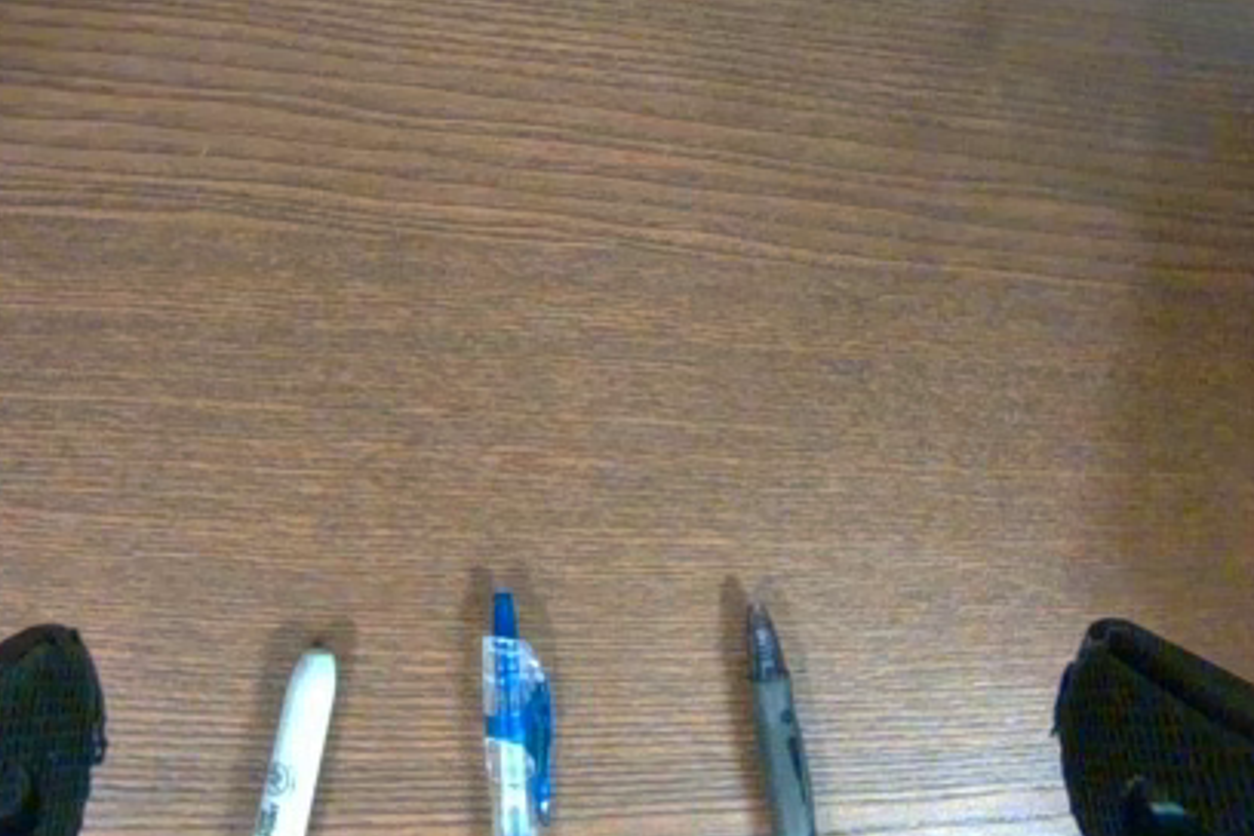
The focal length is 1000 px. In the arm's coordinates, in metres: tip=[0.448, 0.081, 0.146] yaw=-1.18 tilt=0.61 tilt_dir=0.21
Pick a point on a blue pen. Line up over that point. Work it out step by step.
Blue pen: at (514, 677)
Going straight down, the gripper lands at: (511, 549)
Offset right in the image ≈ 0.001 m
Offset up in the image ≈ -0.030 m
Image right, in the arm's axes = (cos(yaw), sin(yaw)) = (cos(-1.18), sin(-1.18)) = (0.381, -0.925)
Image up, in the arm's axes = (-sin(yaw), cos(yaw)) = (0.925, 0.381)
Move = offset right × image right + offset up × image up = 0.001 × (0.381, -0.925) + (-0.030) × (0.925, 0.381) = (-0.027, -0.012) m
New position = tip + move = (0.448, 0.081) + (-0.027, -0.012) = (0.421, 0.069) m
Distance to move = √((-0.027)² + (-0.012)²) = 0.030 m
Lined up before moving (within 0.02 m)? 0.030 ≥ 0.02, so no
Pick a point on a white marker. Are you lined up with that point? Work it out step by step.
White marker: at (308, 690)
Going straight down, the gripper lands at: (511, 549)
Offset right in the image ≈ -0.047 m
Offset up in the image ≈ -0.032 m
Image right, in the arm's axes = (cos(yaw), sin(yaw)) = (cos(-1.18), sin(-1.18)) = (0.381, -0.925)
Image up, in the arm's axes = (-sin(yaw), cos(yaw)) = (0.925, 0.381)
Move = offset right × image right + offset up × image up = -0.047 × (0.381, -0.925) + (-0.032) × (0.925, 0.381) = (-0.048, 0.031) m
New position = tip + move = (0.448, 0.081) + (-0.048, 0.031) = (0.400, 0.112) m
Distance to move = √((-0.048)² + 0.031²) = 0.057 m
Lined up (within 0.02 m)? 0.057 ≥ 0.02, so no
